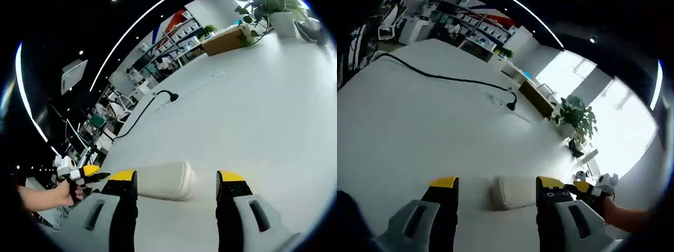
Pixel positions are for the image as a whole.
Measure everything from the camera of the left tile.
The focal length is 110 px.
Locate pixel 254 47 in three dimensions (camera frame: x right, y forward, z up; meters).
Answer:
(0.359, 0.307, 0.338)

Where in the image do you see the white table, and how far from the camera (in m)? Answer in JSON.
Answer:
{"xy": [253, 115], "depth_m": 0.160}

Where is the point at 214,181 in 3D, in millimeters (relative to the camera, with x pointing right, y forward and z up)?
(59, 137, -85)

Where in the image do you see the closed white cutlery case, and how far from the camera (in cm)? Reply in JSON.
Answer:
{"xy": [164, 180], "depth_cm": 17.2}

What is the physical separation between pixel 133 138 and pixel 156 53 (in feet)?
17.904

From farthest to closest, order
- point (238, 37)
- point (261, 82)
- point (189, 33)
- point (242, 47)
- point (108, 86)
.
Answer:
1. point (108, 86)
2. point (189, 33)
3. point (242, 47)
4. point (238, 37)
5. point (261, 82)

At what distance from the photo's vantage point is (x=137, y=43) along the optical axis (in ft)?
14.722

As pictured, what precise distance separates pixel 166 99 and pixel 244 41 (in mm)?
502

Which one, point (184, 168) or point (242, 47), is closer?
point (184, 168)

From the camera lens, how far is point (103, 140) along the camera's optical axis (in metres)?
1.909

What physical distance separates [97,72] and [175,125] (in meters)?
5.470

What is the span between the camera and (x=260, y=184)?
0.088 metres

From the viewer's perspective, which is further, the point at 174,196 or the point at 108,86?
the point at 108,86

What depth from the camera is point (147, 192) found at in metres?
0.174

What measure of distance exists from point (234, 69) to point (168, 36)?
5.202 meters

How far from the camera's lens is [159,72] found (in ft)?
12.773

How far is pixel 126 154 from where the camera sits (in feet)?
1.327

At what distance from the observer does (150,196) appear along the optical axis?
187 mm

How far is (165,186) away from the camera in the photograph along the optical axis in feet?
0.529
